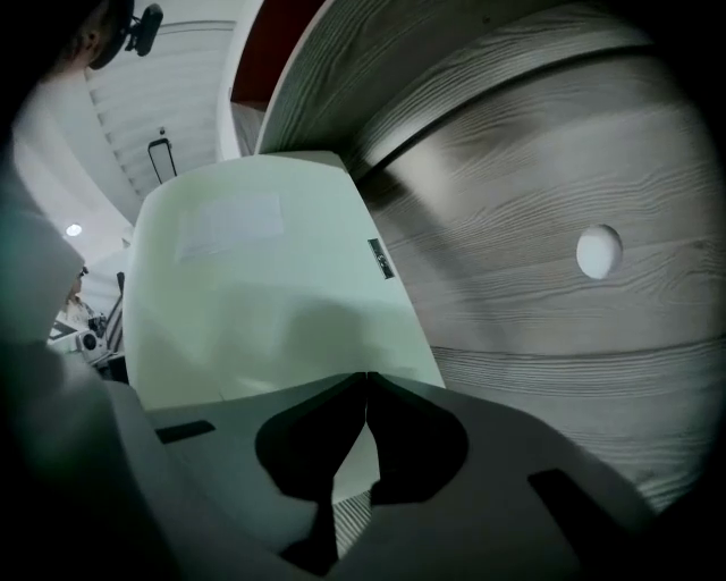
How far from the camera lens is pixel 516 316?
6.01 inches

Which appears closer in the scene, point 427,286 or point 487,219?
point 487,219

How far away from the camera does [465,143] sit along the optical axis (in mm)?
119

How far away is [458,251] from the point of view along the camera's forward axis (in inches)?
6.91

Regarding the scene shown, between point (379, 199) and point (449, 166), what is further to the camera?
point (379, 199)

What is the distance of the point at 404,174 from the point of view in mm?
177

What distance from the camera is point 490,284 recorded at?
16.4 centimetres

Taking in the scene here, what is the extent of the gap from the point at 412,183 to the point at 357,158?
0.086 meters

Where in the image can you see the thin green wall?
(329, 306)

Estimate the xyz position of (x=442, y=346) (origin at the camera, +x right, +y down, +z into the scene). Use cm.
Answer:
(12.0, 8.7, 24.4)

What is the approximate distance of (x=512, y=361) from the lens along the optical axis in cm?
16.1

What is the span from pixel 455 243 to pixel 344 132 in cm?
19.0

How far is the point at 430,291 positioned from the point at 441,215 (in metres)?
0.099

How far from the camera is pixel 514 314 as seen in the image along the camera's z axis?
0.507 ft

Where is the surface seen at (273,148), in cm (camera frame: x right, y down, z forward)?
(-10.0, -15.7, 14.4)

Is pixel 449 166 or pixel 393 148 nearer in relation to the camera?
pixel 449 166

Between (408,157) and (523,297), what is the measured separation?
198 mm

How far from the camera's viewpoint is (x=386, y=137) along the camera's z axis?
0.158 metres
